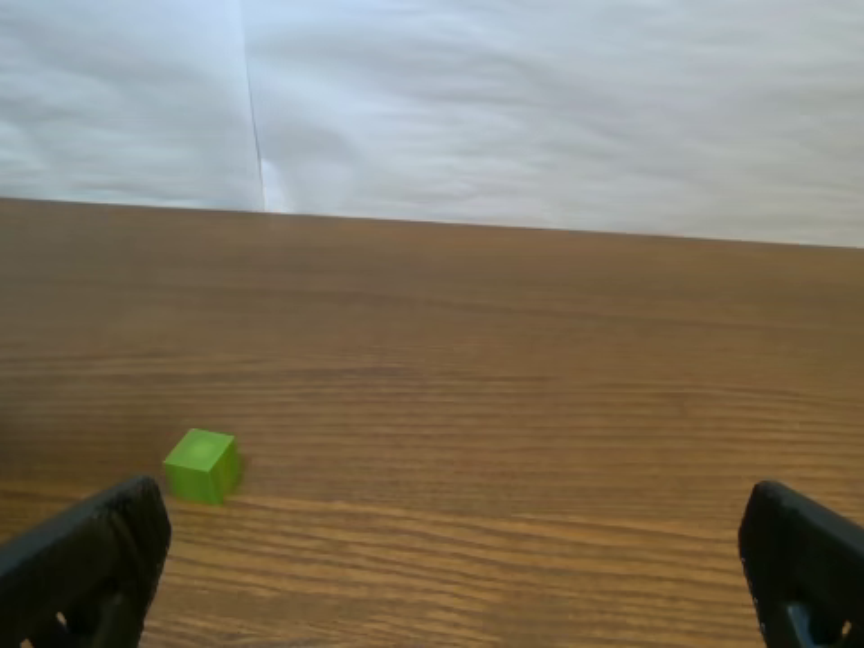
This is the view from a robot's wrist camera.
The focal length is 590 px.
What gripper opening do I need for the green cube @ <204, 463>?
About 3.7 cm.

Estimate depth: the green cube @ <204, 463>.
About 29.8 cm.

